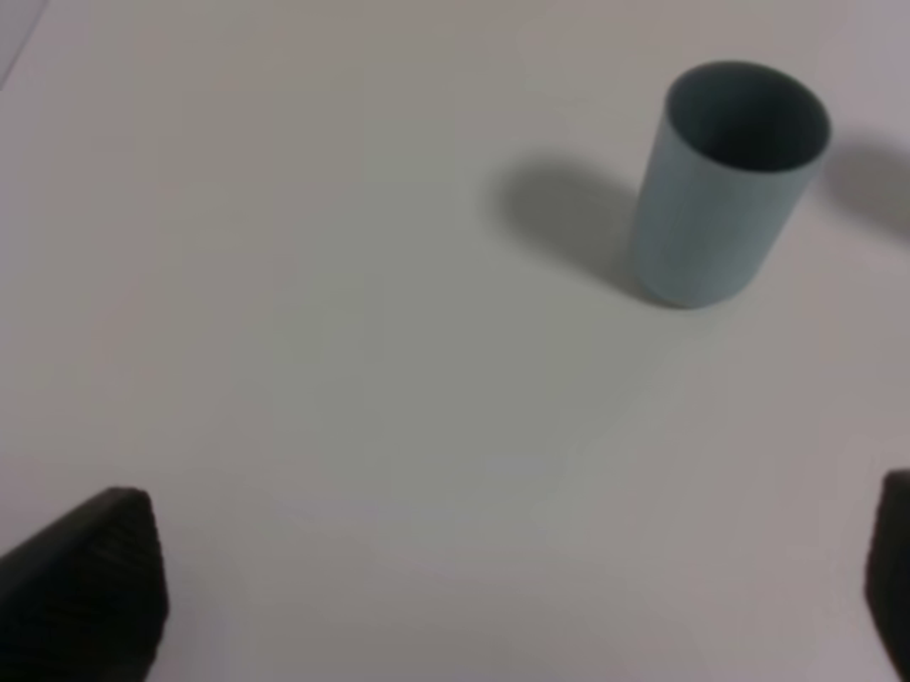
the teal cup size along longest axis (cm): 10.3
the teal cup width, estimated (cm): 5.8
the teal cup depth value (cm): 32.0
